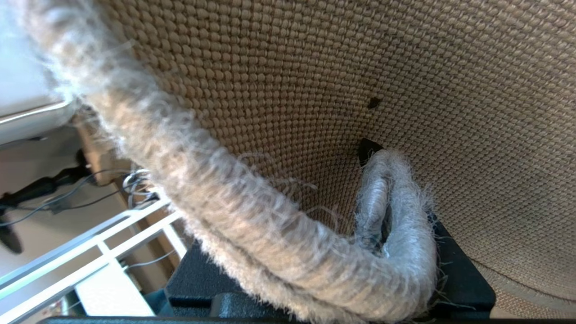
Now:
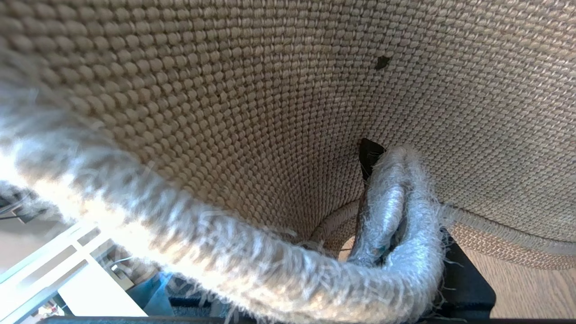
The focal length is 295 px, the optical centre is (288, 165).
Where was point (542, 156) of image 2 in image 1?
out of view
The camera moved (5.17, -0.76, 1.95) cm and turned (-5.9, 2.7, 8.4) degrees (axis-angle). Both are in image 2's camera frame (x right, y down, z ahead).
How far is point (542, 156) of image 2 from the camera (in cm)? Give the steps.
In image 1: out of view, so can't triangulate
Estimated depth ~ 12.8 cm
